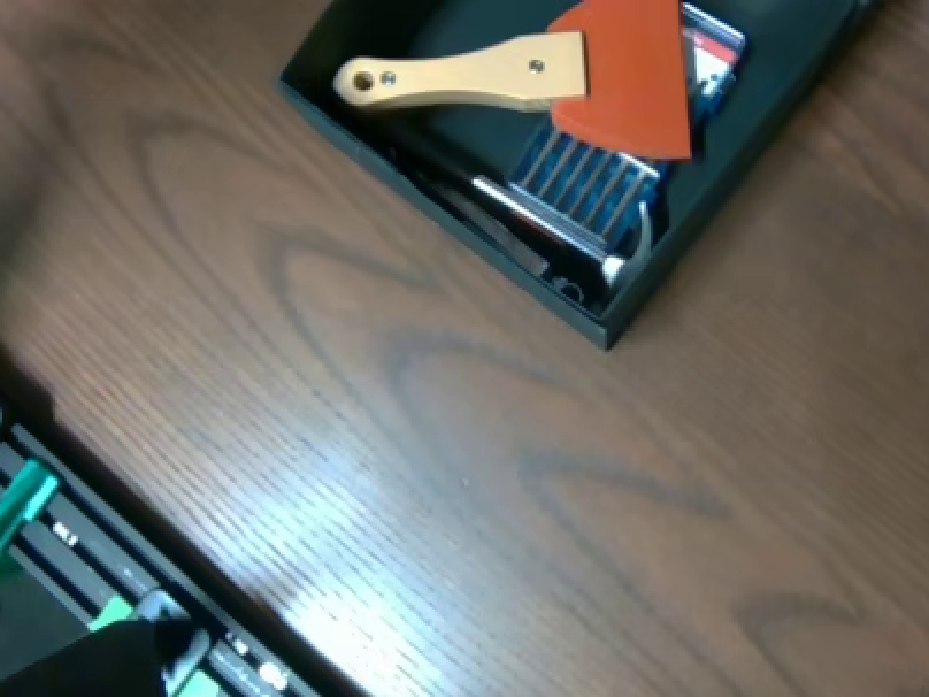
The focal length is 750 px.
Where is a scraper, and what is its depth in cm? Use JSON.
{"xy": [596, 70], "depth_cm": 37.8}
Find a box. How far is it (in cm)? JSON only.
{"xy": [421, 148], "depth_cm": 40.1}
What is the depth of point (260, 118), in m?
0.433
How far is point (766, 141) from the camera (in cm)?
38.6
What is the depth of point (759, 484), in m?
0.391
